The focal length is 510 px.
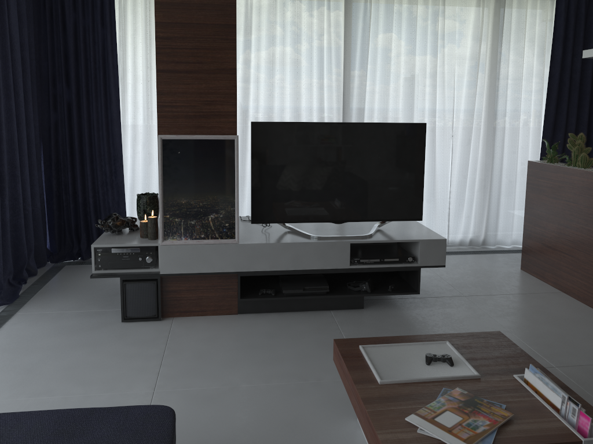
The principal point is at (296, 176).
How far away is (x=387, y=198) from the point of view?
3.63 metres

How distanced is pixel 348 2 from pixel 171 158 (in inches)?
97.2

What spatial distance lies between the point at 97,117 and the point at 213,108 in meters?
1.77

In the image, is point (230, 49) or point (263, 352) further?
point (230, 49)

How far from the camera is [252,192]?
3495mm

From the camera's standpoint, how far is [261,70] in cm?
476

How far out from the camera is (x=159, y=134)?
3.22 meters

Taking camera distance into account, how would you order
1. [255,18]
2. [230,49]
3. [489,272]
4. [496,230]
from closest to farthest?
[230,49], [489,272], [255,18], [496,230]

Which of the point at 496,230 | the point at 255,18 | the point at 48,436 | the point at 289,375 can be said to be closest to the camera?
the point at 48,436

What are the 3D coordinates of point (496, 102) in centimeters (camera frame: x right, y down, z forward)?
(195, -73, 500)

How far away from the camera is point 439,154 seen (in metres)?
5.05

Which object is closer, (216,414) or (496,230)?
(216,414)

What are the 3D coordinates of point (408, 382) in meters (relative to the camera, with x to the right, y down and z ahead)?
(0.43, 0.79, 1.95)

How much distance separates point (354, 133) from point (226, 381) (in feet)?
5.92

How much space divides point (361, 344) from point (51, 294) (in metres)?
2.59

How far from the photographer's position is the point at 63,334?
3.11 metres

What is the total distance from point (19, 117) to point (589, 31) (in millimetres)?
5209

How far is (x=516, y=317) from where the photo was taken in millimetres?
3435

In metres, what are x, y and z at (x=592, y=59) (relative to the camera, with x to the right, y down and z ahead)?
(2.90, -1.15, 5.02)

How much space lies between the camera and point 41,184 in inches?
174

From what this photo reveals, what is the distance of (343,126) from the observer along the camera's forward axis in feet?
11.6

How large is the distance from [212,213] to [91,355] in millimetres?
1067

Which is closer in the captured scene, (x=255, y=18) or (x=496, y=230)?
(x=255, y=18)
